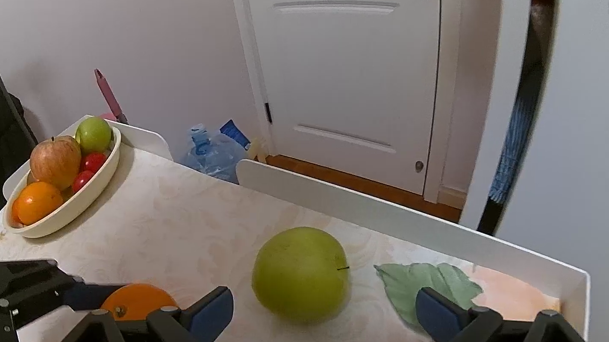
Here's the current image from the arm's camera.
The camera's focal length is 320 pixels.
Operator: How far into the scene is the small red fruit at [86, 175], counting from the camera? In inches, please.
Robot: Its depth is about 11.1 in.
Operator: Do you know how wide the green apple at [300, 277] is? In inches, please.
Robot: Close to 2.1 in.
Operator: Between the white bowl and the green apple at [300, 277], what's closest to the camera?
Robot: Going with the green apple.
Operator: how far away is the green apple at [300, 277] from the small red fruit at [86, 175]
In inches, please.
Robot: Straight line: 11.4 in.
